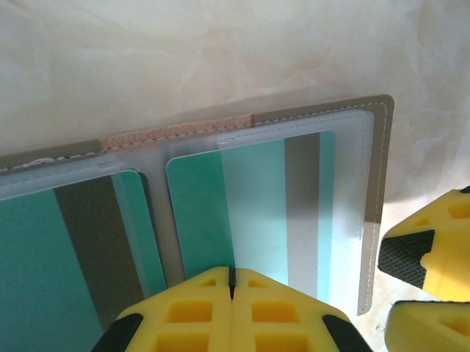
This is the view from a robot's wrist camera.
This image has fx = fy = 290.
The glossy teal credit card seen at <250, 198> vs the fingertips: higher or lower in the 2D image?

higher

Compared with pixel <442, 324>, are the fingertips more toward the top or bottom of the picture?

top

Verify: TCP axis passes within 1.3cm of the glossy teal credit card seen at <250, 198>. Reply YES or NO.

NO

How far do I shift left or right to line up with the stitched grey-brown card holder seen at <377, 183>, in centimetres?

6.4cm to the right

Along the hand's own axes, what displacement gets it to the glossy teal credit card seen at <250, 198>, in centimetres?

0.5cm to the right, 2.6cm up, 1.0cm forward

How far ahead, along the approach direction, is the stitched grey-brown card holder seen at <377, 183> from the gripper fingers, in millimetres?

45mm

